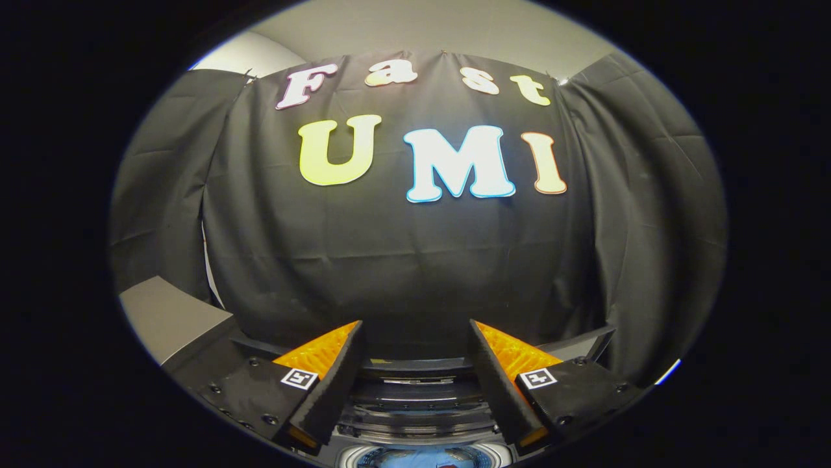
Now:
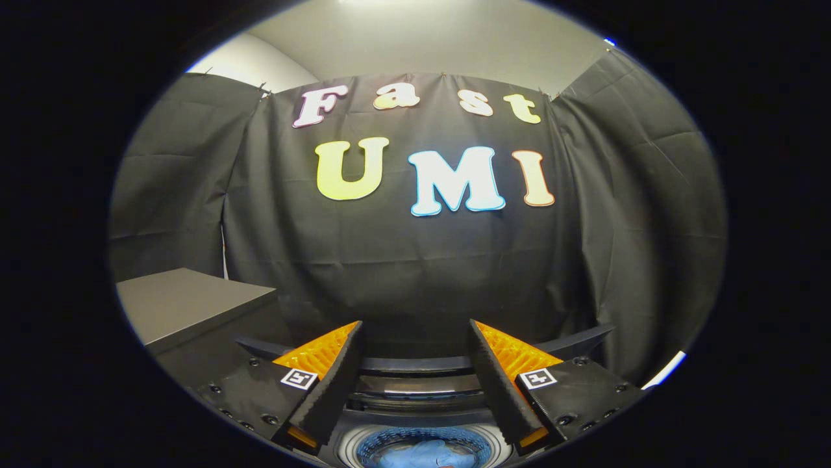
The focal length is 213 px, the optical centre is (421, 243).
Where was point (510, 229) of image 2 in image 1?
[519, 219]
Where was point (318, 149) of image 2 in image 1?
[302, 130]
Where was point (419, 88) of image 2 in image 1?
[416, 64]
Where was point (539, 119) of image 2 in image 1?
[548, 102]
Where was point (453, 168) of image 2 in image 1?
[455, 148]
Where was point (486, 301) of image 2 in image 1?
[489, 300]
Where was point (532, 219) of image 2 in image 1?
[542, 208]
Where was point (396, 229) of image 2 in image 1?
[390, 217]
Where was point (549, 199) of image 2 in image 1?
[561, 186]
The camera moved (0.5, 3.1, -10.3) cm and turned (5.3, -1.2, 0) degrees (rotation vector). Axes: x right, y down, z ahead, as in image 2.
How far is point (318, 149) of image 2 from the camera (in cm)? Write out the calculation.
Same point in image 1: (302, 130)
Lens distortion: too large to triangulate
Depth ≈ 80.7 cm
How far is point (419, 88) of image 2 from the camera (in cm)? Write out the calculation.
Same point in image 1: (416, 64)
Lens distortion: too large to triangulate
Depth ≈ 82.2 cm
